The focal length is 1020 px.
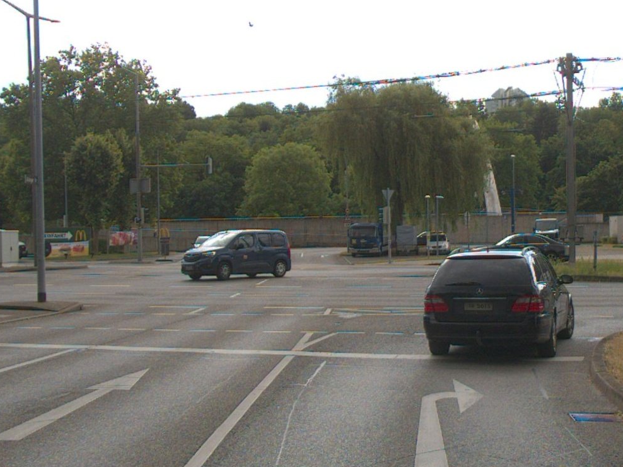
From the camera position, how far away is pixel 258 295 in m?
29.8

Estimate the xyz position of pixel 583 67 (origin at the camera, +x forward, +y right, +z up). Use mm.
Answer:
(38569, 10446, 6077)

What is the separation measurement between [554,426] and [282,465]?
2.88m

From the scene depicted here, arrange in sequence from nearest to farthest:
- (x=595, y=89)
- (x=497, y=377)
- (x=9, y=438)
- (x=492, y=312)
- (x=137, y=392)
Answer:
(x=9, y=438) < (x=137, y=392) < (x=497, y=377) < (x=492, y=312) < (x=595, y=89)

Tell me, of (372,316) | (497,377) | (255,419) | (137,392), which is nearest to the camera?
(255,419)

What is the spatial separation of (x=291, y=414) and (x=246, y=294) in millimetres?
20378

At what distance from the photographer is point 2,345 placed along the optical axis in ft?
53.6

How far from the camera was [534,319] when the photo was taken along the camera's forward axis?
13182 mm

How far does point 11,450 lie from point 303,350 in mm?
7947

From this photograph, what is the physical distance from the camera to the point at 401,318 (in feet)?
69.2

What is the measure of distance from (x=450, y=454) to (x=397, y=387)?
3606 mm

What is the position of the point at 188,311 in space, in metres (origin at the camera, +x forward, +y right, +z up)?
(24.85, -2.95, -1.80)

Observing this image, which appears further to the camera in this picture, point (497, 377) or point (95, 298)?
point (95, 298)

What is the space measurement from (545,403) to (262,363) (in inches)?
182

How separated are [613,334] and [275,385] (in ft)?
21.5

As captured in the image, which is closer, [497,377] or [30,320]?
[497,377]

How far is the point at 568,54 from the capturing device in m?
38.7

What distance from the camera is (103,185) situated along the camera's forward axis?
243ft

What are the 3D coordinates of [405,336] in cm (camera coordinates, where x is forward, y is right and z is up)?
(1742, 162, -168)

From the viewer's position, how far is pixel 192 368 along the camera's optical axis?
1306 centimetres

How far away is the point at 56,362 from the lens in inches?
543

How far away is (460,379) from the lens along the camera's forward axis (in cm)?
1192

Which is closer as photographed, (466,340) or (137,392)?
(137,392)
